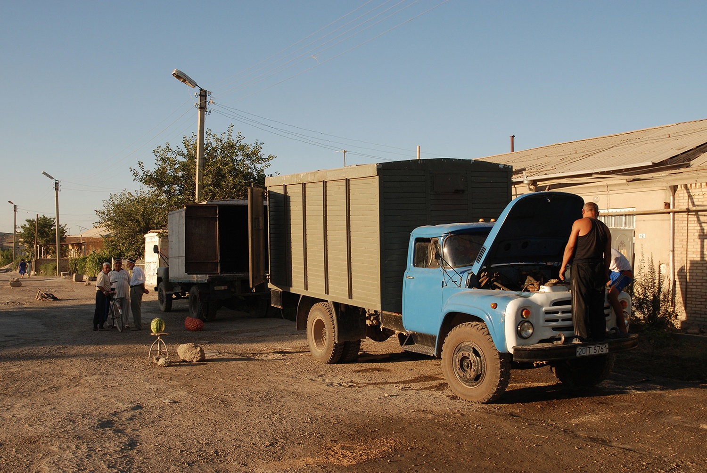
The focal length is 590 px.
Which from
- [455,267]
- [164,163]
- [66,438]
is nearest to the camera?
[66,438]

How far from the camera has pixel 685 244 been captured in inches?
467

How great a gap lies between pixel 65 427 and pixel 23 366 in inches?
171

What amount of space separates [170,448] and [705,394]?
6117mm

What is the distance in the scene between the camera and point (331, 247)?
9336mm

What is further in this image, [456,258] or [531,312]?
[456,258]

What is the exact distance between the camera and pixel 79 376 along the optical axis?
8.77 meters

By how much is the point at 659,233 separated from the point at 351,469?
10135mm

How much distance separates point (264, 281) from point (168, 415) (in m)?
5.15

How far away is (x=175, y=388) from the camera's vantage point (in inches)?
308

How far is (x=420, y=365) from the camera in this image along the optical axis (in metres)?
9.19

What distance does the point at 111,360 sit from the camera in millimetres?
10109

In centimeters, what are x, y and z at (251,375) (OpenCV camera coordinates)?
(-150, 206, 866)

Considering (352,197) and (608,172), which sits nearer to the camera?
(352,197)

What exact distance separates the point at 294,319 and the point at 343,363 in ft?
22.0

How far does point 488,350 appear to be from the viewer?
6406 millimetres

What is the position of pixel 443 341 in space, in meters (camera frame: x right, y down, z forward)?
(1.10, 1.28, 7.18)

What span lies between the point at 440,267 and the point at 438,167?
5.79ft

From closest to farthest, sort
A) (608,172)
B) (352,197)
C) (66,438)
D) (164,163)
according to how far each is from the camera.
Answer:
(66,438), (352,197), (608,172), (164,163)

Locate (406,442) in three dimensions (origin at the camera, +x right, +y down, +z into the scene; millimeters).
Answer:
(487, 1906, 5438)

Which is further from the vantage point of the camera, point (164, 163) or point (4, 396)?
point (164, 163)

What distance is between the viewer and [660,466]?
15.6 ft

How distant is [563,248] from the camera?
7.88m
